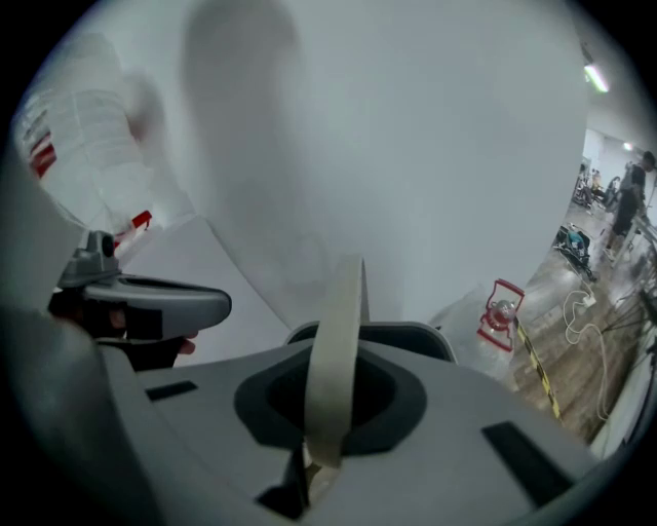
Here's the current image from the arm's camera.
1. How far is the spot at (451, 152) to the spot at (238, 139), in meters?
0.365 m
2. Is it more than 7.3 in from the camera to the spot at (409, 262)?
yes
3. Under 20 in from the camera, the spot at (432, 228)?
yes
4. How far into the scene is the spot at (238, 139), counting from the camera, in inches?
7.4 in, roughly.
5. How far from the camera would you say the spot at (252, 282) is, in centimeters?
Approximately 41.9 cm.
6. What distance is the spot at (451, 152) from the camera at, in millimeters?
About 200 mm.
